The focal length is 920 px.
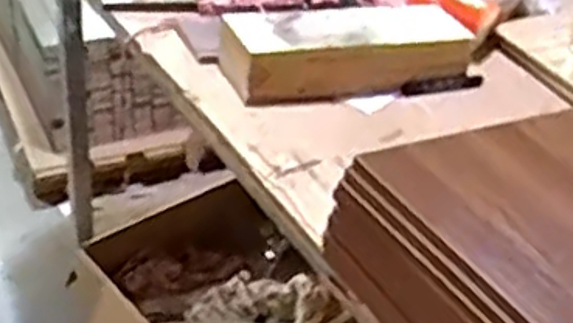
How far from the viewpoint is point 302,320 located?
1.990 m

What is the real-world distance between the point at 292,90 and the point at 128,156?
131.9 centimetres

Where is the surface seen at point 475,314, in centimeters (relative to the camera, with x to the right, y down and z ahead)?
(15.4, 12.4, 75.4)

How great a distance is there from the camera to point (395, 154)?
90.2cm

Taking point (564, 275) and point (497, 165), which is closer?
point (564, 275)

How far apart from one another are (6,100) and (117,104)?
0.510 m

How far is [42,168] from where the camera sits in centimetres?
244.3

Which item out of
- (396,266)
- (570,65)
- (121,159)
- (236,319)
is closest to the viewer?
(396,266)

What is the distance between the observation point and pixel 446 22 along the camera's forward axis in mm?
1415

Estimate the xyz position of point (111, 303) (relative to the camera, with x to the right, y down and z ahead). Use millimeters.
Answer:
(-338, 273, 1774)

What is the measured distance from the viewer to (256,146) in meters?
1.149

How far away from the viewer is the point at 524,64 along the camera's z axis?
1.427 meters

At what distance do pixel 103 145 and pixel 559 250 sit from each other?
1832 millimetres

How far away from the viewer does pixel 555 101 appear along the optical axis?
137.8 centimetres

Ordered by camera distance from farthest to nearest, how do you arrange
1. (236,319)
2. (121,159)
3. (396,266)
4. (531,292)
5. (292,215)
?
(121,159) → (236,319) → (292,215) → (396,266) → (531,292)

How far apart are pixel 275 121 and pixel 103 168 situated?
54.49 inches

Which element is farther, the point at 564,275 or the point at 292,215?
the point at 292,215

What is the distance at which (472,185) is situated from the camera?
857mm

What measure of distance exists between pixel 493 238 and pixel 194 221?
138.7cm

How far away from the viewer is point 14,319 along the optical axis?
2080 millimetres

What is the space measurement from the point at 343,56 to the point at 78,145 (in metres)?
0.894

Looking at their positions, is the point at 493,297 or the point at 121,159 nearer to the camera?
the point at 493,297

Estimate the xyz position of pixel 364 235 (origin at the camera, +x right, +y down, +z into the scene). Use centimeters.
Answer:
(7.3, 6.9, 86.6)
